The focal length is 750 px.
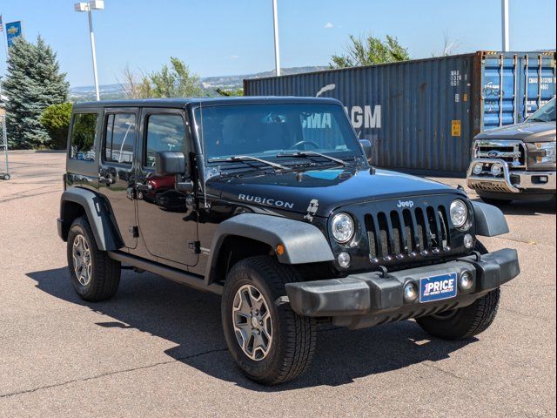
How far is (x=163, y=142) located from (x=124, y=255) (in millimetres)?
1125

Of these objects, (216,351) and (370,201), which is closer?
(370,201)

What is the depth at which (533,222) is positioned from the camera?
35.0ft

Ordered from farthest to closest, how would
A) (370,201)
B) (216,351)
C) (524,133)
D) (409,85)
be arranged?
(409,85) → (524,133) → (216,351) → (370,201)

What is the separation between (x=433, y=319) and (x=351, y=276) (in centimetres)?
140

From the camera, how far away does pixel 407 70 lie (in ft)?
60.5

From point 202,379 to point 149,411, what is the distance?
0.57 m

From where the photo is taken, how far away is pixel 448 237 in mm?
4812

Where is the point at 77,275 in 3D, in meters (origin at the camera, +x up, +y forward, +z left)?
(-0.63, 7.01, 1.88)

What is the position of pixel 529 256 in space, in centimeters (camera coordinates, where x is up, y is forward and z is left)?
(-53, 833, -280)

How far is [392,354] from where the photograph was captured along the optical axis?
5.20m

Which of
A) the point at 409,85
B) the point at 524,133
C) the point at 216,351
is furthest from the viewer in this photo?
the point at 409,85

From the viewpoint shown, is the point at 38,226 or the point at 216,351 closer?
the point at 216,351

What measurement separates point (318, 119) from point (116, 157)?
1.81 meters

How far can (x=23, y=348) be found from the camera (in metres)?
5.57

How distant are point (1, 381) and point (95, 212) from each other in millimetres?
2016

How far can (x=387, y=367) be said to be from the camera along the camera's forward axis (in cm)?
496

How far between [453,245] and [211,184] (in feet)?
5.61

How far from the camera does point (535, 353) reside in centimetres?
510

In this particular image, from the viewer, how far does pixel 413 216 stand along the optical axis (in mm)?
4656

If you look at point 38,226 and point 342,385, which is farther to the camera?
point 38,226

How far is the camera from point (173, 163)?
17.0 feet

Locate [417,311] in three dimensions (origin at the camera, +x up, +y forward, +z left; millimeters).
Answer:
(-615, 4488, -835)
